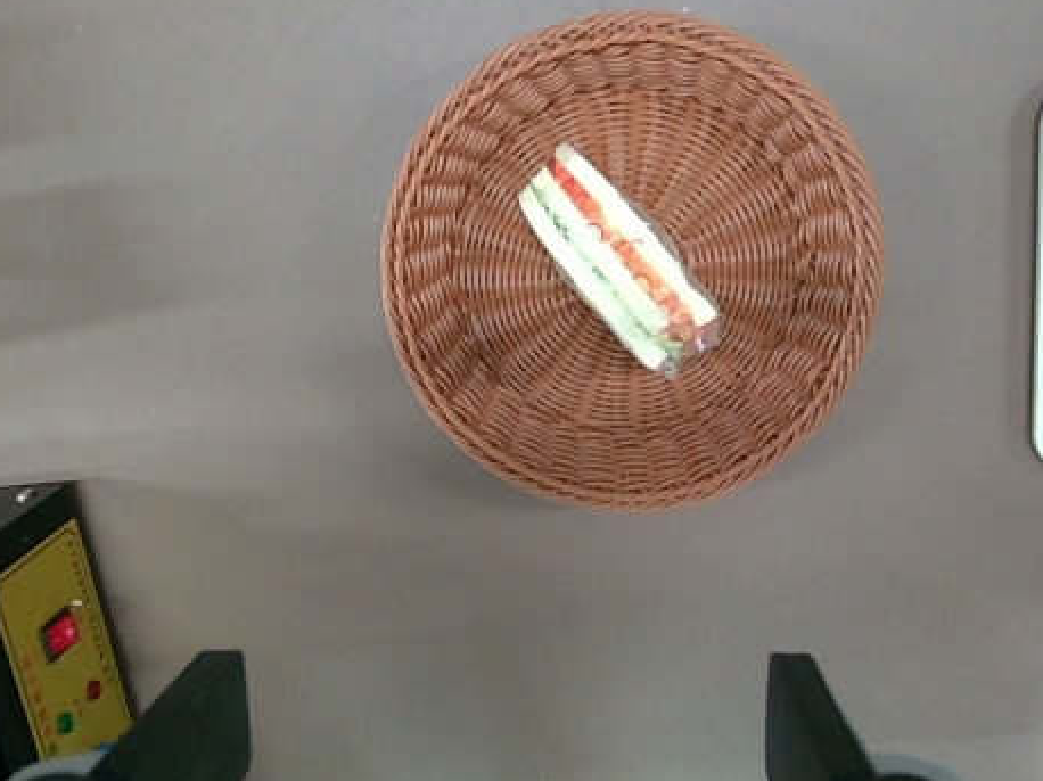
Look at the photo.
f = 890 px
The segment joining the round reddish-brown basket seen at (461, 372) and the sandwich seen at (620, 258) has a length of 14 cm.
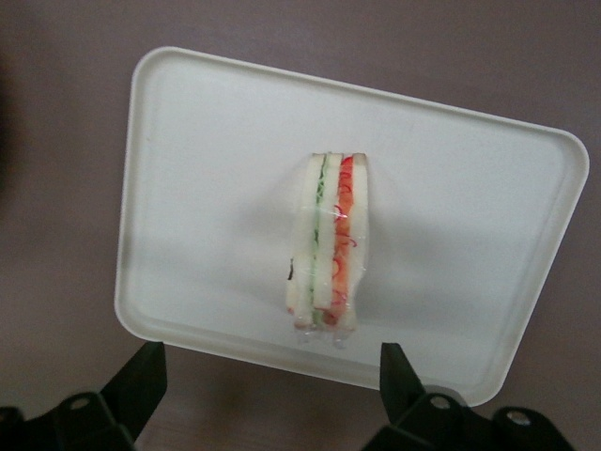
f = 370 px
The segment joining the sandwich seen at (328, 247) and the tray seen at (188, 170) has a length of 14 cm.
